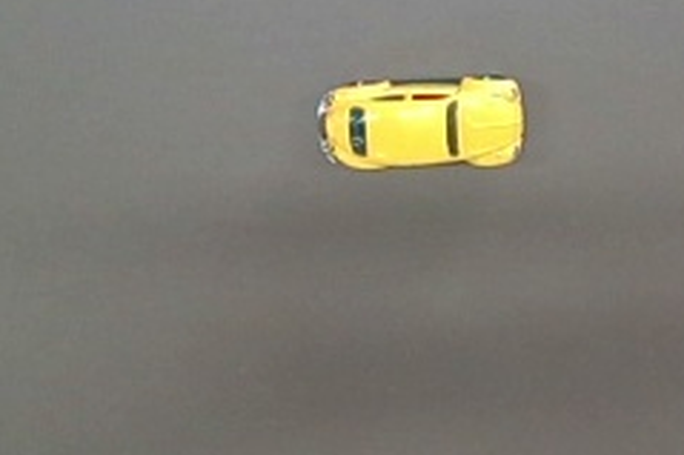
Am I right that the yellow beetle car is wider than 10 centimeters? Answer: Nope
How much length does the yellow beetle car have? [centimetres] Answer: Around 10.9 centimeters
